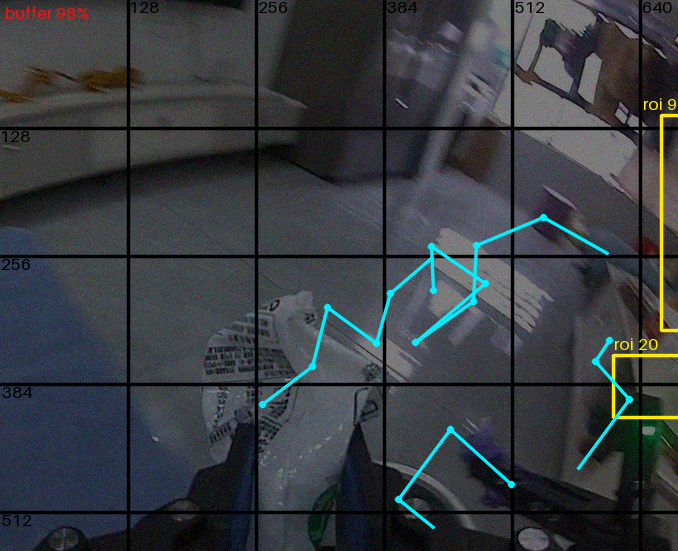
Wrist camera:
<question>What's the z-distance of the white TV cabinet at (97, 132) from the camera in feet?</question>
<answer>3.9 ft.</answer>
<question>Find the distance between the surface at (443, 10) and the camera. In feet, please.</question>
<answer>Estimated at 6.5 ft.</answer>
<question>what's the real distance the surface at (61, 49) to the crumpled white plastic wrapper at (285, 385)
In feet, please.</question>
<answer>Somewhere around 5.5 ft.</answer>
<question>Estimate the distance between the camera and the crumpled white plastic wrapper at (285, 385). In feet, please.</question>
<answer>It's about 0.4 ft away.</answer>
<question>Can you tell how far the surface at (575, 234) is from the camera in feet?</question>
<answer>Close to 10.8 ft.</answer>
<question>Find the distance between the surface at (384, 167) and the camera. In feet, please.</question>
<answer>Its depth is about 8.3 ft.</answer>
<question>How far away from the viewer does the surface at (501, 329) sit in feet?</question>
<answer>Around 5.0 ft.</answer>
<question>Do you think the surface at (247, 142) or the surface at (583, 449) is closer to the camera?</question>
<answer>The surface at (583, 449) sits closer.</answer>
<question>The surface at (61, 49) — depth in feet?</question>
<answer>It's roughly 3.5 ft from the lens.</answer>
